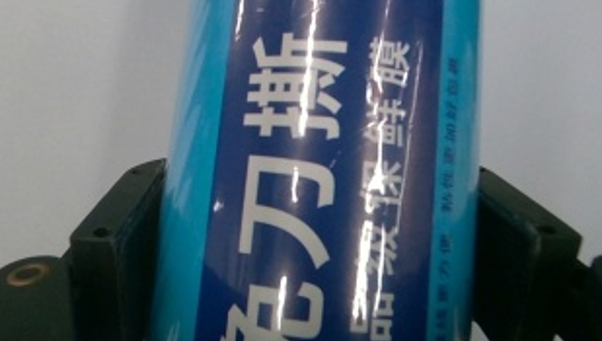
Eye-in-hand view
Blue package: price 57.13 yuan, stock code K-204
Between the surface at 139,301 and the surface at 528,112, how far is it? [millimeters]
about 127 millimetres
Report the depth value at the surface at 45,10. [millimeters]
about 145 millimetres
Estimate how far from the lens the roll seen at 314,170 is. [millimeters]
about 63 millimetres
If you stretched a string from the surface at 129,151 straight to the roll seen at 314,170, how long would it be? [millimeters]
about 92 millimetres
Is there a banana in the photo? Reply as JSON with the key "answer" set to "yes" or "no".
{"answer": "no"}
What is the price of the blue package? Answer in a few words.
57.13 yuan
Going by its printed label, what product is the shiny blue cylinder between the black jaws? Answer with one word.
Clingfilm
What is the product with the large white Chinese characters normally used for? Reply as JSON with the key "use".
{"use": "wrapping and covering food to keep it fresh"}
